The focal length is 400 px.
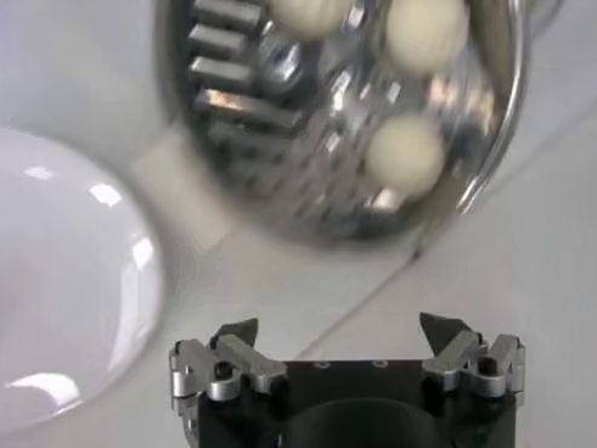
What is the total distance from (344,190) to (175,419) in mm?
381

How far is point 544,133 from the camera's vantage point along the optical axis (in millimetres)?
623

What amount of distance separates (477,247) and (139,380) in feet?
1.708

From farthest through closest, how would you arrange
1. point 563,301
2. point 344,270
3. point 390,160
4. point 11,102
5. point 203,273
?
1. point 563,301
2. point 344,270
3. point 203,273
4. point 11,102
5. point 390,160

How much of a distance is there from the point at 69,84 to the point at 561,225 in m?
0.747

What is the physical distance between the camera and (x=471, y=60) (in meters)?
0.378

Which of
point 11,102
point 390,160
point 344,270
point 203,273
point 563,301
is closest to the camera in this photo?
point 390,160

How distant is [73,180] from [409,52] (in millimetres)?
350

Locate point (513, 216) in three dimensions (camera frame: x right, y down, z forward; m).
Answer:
(0.350, -0.013, 0.629)

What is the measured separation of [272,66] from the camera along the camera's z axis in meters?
0.334

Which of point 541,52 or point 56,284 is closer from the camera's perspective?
point 56,284

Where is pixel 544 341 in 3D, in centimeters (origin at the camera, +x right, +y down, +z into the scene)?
(45.8, 21.8, 71.1)

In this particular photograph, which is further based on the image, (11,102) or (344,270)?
(344,270)

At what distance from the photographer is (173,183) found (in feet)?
0.930

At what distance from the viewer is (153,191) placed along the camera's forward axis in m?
0.285

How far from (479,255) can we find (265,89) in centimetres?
46.1

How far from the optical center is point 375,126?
368 mm

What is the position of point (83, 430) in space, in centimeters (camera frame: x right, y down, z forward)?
(-26.0, 25.0, 49.4)

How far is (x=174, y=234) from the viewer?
1.577ft

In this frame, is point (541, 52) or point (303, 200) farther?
point (541, 52)

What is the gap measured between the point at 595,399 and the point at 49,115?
41.18 inches

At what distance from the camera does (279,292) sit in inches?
21.10

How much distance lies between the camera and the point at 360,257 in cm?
56.3
